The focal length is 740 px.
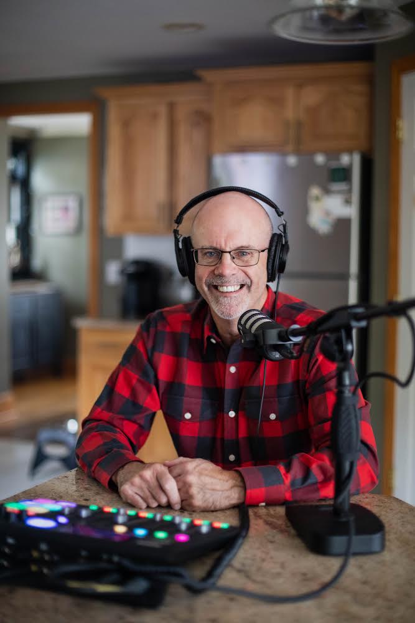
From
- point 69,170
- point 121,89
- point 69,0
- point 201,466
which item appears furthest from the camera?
point 69,170

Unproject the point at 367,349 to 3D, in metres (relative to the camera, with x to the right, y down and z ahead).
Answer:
(0.82, 0.20, 3.79)

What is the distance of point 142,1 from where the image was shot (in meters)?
3.41

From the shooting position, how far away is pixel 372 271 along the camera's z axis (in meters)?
3.70

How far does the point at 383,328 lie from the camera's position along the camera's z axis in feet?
11.9

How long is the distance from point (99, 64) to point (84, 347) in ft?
5.82

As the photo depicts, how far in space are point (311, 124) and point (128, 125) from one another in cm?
120

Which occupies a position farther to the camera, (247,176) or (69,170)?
(69,170)

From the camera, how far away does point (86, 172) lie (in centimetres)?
792

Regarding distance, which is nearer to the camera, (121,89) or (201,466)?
(201,466)

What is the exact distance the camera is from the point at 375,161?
145 inches

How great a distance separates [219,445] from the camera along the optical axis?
159 cm

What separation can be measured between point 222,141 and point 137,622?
11.5ft

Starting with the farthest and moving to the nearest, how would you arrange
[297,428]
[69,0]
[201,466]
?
[69,0], [297,428], [201,466]

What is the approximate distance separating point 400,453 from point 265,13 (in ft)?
7.25

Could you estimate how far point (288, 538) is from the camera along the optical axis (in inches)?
43.1

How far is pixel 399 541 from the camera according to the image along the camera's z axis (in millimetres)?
1088

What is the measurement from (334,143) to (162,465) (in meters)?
2.91

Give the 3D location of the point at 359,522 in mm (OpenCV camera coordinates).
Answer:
(221, 307, 1072)

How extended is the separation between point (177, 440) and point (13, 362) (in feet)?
18.6

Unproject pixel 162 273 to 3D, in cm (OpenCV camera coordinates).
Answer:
(-30, -25, 478)

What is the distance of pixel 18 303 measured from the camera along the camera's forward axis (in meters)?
7.07

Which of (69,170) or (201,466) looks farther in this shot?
(69,170)
